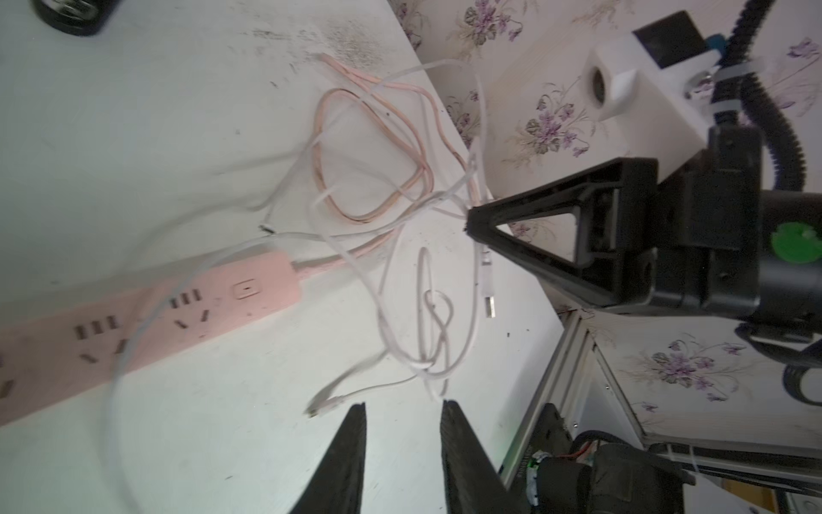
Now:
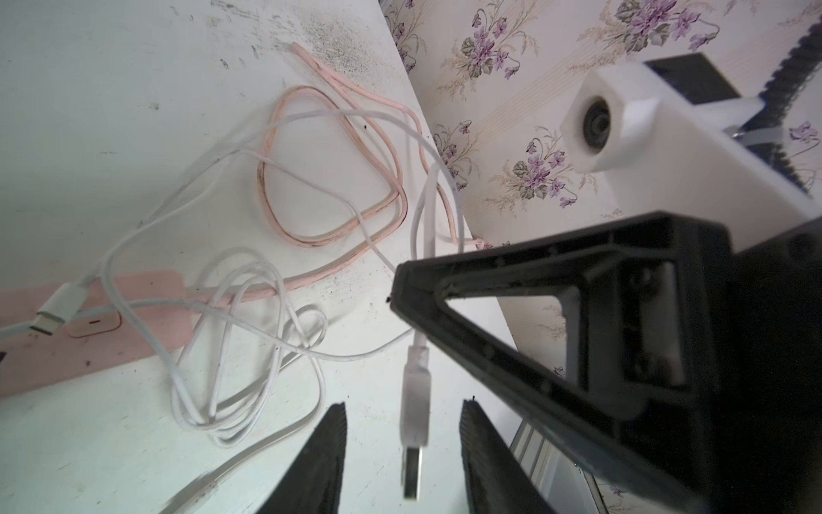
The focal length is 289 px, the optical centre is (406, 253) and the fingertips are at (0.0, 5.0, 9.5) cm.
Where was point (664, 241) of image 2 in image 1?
[617, 176]
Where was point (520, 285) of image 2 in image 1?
[541, 210]
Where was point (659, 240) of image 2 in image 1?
[615, 175]
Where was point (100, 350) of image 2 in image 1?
[254, 306]
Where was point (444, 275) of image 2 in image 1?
[493, 212]
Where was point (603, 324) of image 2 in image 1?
[585, 226]
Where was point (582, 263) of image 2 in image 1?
[575, 193]
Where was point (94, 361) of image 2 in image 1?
[253, 313]
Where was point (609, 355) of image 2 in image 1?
[584, 241]
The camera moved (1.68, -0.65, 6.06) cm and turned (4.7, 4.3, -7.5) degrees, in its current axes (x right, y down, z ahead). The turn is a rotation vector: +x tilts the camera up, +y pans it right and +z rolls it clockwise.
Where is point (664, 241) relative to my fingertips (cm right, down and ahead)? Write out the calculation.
Match in image 1: (617, 176)
Lens distortion: small
Corrected for the turn = (617, 176) rotated by (-4.7, -4.3, 7.5) degrees = (589, 229)
Shift in x = 589 - 664 = -75 px
Pixels from centre = 589 - 406 = 183 px
Depth = (focal length * move right - pixels from centre * move ahead) / shift = (289 * 1.68 - 183 * 6.06) / (-75) = (485.52 - 1108.98) / (-75) = -623.46 / (-75) = 8.3 cm
Right of the camera = (x - centre x) * depth / focal length = (664 - 406) * 8.3 / 289 = 7.4 cm
Down from the camera = (y - centre y) * depth / focal length = (241 - 253) * 8.3 / 289 = -0.3 cm
From the fingertips = (right, down, depth) - fingertips = (7.4, -0.3, 8.3) - (0.0, 5.0, 9.5) = (7.4, -5.3, -1.2) cm
Between the fingers? no
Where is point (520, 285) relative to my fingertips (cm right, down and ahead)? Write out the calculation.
Match in image 1: (541, 210)
Lens distortion: small, but non-square pixels can throw off triangulation
Estimated depth: about 9.6 cm
Right of the camera = (x - centre x) * depth / focal length = (520 - 406) * 9.6 / 289 = 3.8 cm
Down from the camera = (y - centre y) * depth / focal length = (285 - 253) * 9.6 / 289 = 1.1 cm
From the fingertips = (right, down, depth) - fingertips = (3.8, 1.1, 9.6) - (0.0, 5.0, 9.5) = (3.8, -3.9, 0.1) cm
Between the fingers? no
